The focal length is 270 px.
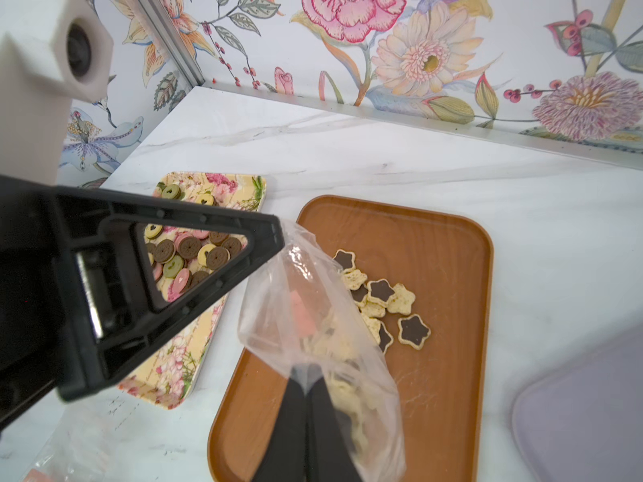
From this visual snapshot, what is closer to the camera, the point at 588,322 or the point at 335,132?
the point at 588,322

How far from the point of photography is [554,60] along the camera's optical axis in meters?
0.301

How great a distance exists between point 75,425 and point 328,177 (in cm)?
42.4

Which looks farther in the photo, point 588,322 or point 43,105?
point 588,322

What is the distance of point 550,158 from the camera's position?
33.7 centimetres

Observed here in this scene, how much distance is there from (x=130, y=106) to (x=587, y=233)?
784 mm

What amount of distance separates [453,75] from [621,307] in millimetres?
294

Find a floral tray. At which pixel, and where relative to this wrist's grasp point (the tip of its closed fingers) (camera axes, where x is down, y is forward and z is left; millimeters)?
[162, 376], offset (99, 211, 180)

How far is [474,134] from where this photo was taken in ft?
1.293

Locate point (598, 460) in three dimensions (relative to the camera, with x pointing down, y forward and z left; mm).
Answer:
(148, 216, -201)

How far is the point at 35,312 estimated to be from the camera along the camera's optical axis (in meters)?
0.078

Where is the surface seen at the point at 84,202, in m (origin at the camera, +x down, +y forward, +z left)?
(-0.012, 0.084, 0.079)

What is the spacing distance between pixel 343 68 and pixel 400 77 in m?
0.096

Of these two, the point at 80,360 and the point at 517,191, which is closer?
the point at 80,360

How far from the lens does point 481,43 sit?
31.9 cm

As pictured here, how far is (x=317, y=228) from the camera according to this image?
0.355 meters

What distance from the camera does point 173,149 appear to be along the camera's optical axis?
1.675ft

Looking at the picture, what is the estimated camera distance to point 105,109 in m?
0.518
